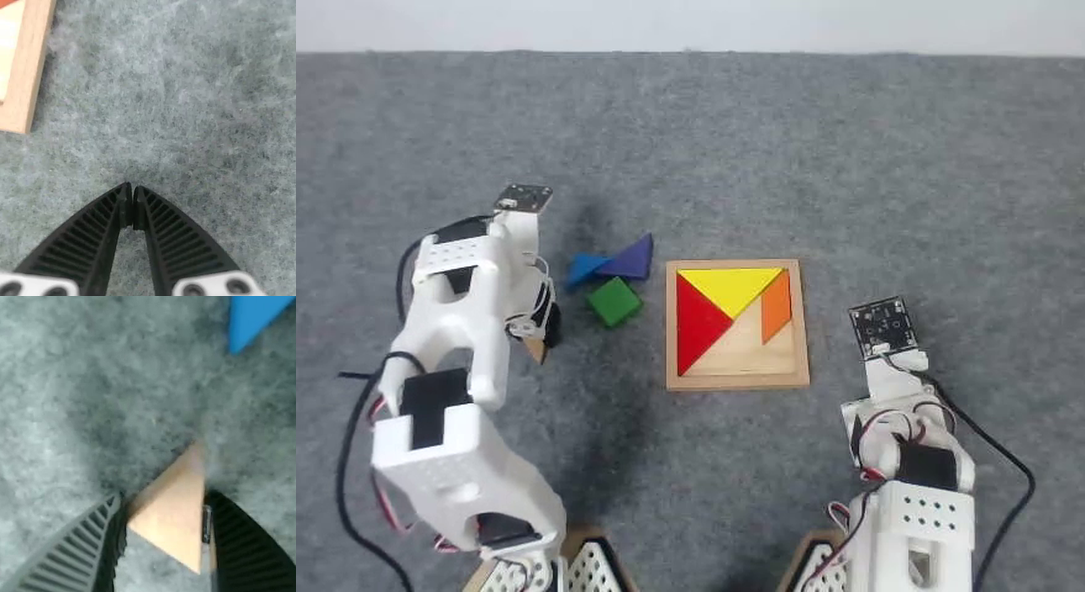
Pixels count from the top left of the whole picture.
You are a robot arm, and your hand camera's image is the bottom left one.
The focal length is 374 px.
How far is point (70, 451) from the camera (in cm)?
10.7
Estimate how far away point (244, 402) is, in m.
0.10
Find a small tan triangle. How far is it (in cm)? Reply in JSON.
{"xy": [168, 519], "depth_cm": 11.3}
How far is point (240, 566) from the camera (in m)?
0.09
